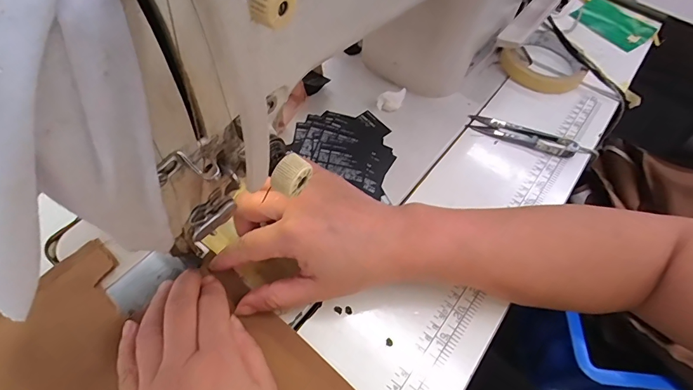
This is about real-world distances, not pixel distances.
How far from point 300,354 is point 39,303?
174 mm

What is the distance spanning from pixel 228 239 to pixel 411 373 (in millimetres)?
162

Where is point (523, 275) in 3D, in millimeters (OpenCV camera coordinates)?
(117, 54, 268)

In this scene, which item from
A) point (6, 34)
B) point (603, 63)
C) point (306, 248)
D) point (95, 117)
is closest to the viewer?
point (6, 34)

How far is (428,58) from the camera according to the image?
38.7cm

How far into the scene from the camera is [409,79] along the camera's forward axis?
1.354ft

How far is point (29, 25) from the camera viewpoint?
9.6 cm

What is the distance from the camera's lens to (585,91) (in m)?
0.434

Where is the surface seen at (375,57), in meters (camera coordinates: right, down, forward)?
(0.029, -0.140, 0.412)

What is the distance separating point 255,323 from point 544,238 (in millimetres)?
202

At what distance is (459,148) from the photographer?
1.269 ft

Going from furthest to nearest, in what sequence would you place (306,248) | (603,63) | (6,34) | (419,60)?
(603,63) → (419,60) → (306,248) → (6,34)

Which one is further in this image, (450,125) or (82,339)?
(450,125)

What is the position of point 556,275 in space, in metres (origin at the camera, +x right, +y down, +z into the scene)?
(0.141, 0.054, 0.271)

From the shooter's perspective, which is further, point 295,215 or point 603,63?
point 603,63

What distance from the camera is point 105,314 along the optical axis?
267mm

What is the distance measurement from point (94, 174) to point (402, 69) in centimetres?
33.0

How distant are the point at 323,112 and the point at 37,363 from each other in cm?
28.5

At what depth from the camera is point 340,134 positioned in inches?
14.61

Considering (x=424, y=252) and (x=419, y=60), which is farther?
(x=419, y=60)

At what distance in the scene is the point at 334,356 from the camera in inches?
10.54

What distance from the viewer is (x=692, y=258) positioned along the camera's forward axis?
0.254m

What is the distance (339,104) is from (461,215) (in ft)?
0.582
